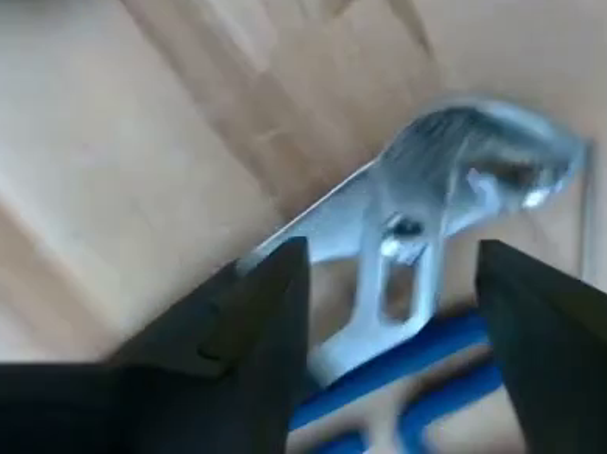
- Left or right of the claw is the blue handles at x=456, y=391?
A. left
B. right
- B
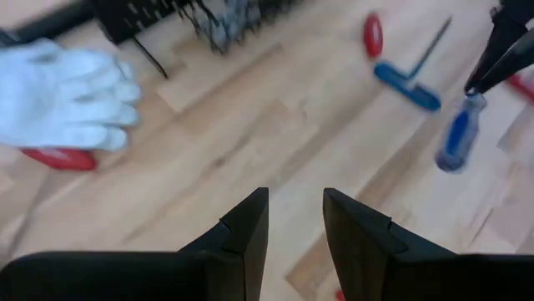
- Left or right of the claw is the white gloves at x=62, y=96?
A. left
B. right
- A
